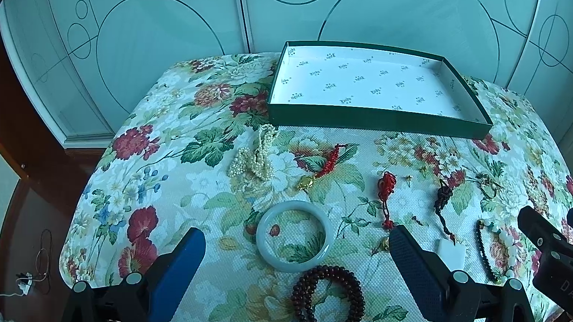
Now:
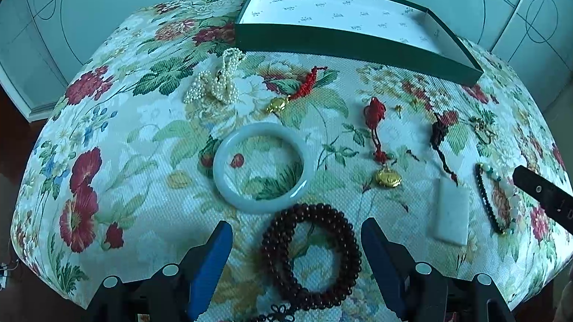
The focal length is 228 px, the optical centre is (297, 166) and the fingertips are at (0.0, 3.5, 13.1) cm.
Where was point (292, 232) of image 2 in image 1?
[315, 286]
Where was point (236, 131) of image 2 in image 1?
[273, 205]
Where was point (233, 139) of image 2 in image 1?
[271, 213]
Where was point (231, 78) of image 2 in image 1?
[267, 156]
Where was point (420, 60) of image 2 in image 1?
[433, 125]
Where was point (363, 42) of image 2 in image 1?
[380, 115]
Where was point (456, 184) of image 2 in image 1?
[453, 243]
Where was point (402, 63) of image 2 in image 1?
[416, 129]
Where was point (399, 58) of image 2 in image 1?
[413, 125]
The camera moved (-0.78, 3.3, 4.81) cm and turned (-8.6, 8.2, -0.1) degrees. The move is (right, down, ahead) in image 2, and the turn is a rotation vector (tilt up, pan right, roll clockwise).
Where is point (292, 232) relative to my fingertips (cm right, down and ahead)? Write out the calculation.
In image 1: (315, 286)
Lens distortion: too large to triangulate
Depth by eye: about 13.5 cm
Right of the camera = (x - centre x) * depth / focal length = (292 - 297) * 13.5 / 228 = -0.3 cm
Down from the camera = (y - centre y) * depth / focal length = (232 - 166) * 13.5 / 228 = 3.9 cm
Offset = (right, down, depth) - fingertips = (-0.3, 3.9, 13.5) - (0.0, 3.5, 13.1) = (-0.3, 0.4, 0.4) cm
Would the fingertips close on that exact spot? yes
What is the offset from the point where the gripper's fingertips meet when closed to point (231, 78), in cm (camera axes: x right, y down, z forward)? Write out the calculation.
In image 1: (267, 156)
Lens distortion: too large to triangulate
Depth by eye: about 19.1 cm
Right of the camera: about -6.1 cm
Down from the camera: about -8.0 cm
Offset = (right, down, depth) - fingertips = (-6.1, -8.0, 19.1) - (0.0, 3.5, 13.1) = (-6.1, -11.5, 6.0) cm
Would the fingertips close on that exact spot? no
